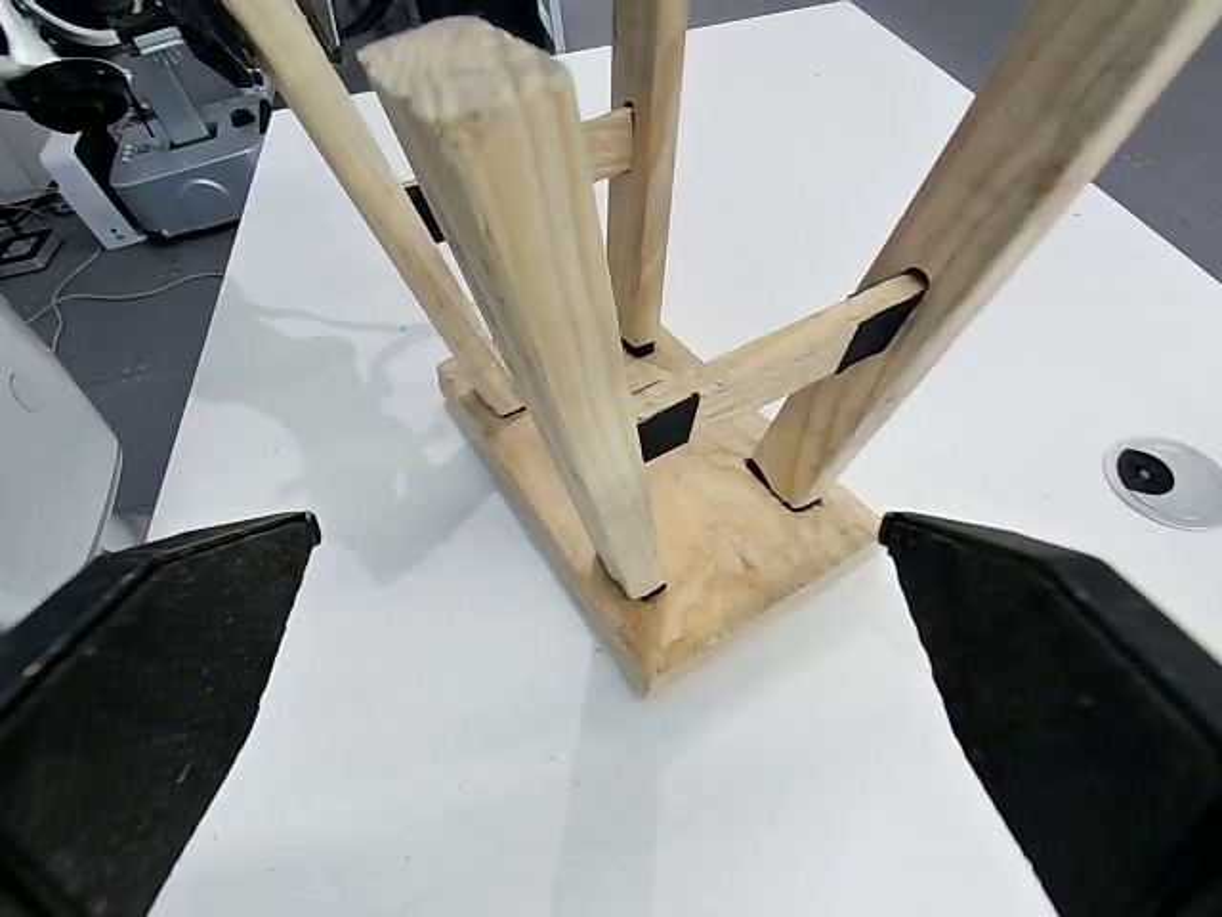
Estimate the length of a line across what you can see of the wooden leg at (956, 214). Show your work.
Physical size ≈ 3.0 cm
Edges: (922, 187), (1018, 263)
Size in the image = sqrt((1018 - 922)^2 + (263 - 187)^2) = 122 px
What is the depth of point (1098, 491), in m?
0.29
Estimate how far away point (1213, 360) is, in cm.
32.8
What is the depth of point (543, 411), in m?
0.13
